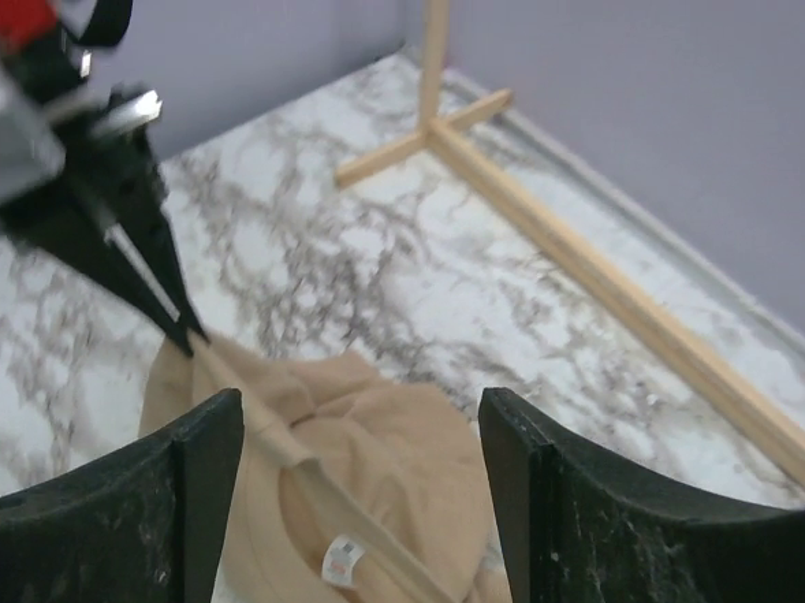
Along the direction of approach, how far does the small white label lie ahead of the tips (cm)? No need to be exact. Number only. 3
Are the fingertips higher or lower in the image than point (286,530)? higher
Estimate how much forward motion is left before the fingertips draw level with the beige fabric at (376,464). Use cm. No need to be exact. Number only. 11
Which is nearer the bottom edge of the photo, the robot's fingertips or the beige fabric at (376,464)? the beige fabric at (376,464)
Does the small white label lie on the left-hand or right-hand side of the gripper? left
